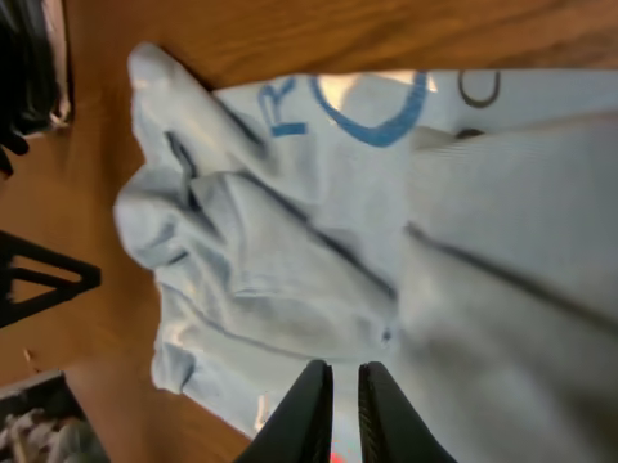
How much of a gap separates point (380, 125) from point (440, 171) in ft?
0.140

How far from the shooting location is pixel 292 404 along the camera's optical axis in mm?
71

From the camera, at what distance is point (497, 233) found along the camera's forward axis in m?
0.123

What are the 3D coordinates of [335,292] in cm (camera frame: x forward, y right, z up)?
(18.6, 1.2, -2.7)

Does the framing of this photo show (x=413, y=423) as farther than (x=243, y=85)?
No

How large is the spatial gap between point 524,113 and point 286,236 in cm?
12.0

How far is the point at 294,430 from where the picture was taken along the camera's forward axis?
62mm

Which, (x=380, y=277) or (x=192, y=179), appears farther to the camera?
(x=192, y=179)

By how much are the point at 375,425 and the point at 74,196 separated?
588mm

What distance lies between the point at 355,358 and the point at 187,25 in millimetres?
235

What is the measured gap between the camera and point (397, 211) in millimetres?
169

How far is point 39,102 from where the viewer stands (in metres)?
0.496

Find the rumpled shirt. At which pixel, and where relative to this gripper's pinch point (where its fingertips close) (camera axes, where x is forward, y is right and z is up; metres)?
(321,232), offset (0.112, -0.001, 0.034)

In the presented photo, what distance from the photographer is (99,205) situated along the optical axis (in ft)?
1.585

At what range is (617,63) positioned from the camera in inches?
4.13

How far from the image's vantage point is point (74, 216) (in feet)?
1.892

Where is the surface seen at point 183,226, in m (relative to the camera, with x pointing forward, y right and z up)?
(0.268, -0.078, 0.003)

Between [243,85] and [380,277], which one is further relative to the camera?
[243,85]
